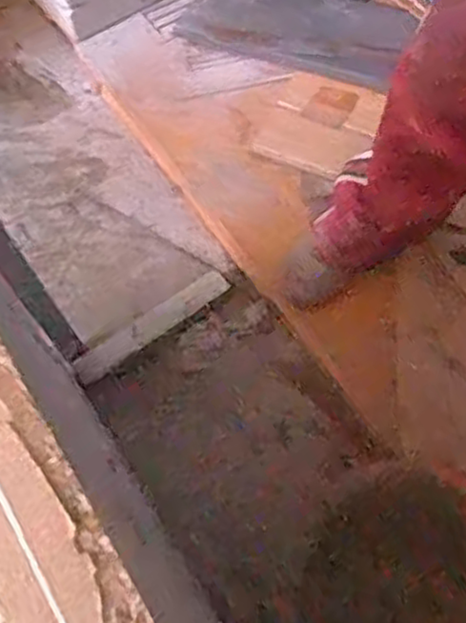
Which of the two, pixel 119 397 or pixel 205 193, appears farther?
pixel 205 193

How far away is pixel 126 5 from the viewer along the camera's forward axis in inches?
50.80

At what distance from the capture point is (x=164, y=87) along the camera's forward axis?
4.203ft

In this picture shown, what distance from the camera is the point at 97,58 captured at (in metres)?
1.299

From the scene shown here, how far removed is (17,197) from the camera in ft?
4.026

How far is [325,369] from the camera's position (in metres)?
1.055

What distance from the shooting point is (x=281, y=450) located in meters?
1.000

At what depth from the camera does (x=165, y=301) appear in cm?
112.6

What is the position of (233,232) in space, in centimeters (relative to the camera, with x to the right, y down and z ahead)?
(0.1, -13.1, 116.6)

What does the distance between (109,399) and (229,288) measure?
0.229 m

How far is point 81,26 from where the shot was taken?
4.151ft

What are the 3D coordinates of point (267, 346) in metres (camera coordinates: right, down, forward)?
(0.053, 0.045, 1.078)

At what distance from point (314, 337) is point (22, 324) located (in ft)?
1.386

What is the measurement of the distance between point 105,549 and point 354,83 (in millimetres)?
973

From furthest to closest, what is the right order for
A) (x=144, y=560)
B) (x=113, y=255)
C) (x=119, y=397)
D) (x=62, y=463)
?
(x=113, y=255) → (x=119, y=397) → (x=144, y=560) → (x=62, y=463)

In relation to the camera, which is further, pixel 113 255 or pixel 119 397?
pixel 113 255

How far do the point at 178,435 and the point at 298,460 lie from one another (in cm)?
16.5

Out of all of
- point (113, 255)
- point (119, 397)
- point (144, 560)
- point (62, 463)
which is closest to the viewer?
point (62, 463)

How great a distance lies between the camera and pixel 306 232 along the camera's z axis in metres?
1.130

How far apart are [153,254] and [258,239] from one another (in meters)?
0.168

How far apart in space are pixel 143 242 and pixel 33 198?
0.206m

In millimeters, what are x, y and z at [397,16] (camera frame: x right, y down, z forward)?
(308, -553, 1245)

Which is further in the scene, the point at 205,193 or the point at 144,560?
the point at 205,193
